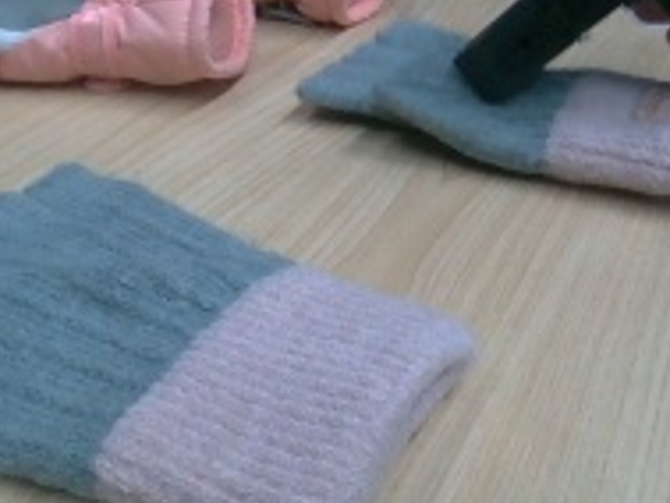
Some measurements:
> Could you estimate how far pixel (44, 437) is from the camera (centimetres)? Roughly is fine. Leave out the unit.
15
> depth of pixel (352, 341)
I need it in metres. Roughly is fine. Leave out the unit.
0.17
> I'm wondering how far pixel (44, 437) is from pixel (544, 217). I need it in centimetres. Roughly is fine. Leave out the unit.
17
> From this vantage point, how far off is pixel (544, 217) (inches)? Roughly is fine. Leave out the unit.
10
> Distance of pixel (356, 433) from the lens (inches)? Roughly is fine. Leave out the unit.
6
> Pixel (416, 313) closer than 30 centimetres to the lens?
Yes.
